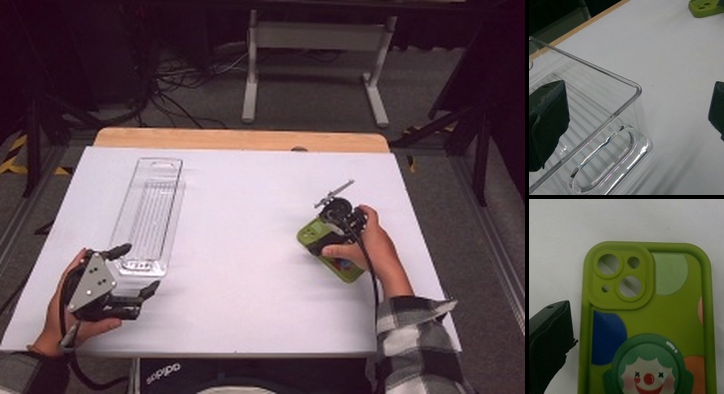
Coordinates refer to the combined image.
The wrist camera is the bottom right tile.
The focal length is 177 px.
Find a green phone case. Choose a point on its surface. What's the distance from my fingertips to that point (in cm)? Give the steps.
Where the fingertips would meet: at (647, 306), depth: about 11.2 cm
Green phone case: at (652, 317), depth: about 10.2 cm
Ahead = object depth - fingertip depth = 10.2 - 11.2 = -1.0 cm
Right of the fingertips: about 0.2 cm
Down from the fingertips: about 0.6 cm
Total distance = sqrt(ahead^2 + right^2 + down^2) = sqrt((-1.0)^2 + 0.2^2 + 0.6^2) = 1.2 cm
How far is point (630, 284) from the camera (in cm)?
10.9
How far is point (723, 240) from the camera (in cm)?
12.2
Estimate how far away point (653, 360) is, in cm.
10.0
